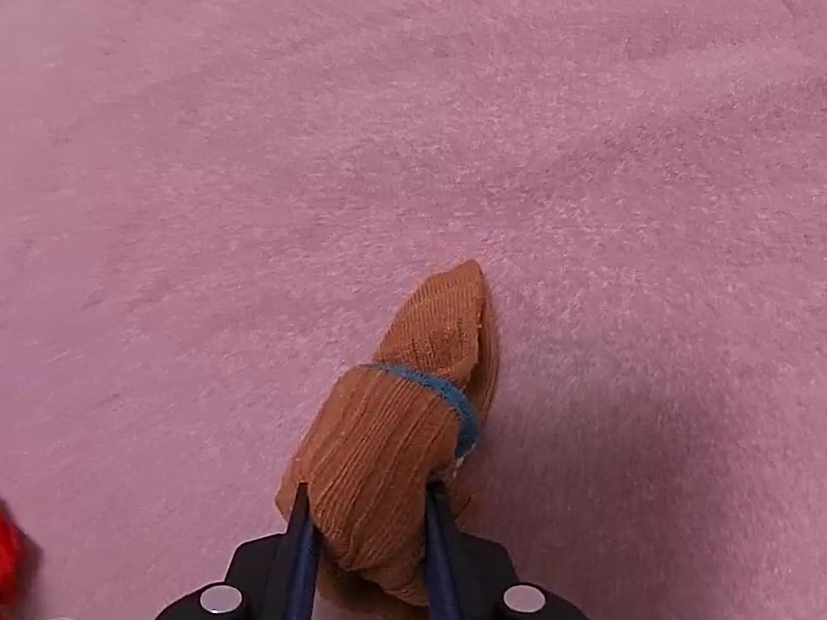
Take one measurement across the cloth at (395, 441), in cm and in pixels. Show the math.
Physical size ≈ 9.6 cm
Endpoints: (333, 599), (467, 261)
Size in pixels = sqrt((467 - 333)^2 + (599 - 261)^2) = 364 px
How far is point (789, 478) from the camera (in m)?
0.12
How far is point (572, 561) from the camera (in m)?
0.14
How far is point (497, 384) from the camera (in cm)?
15.1
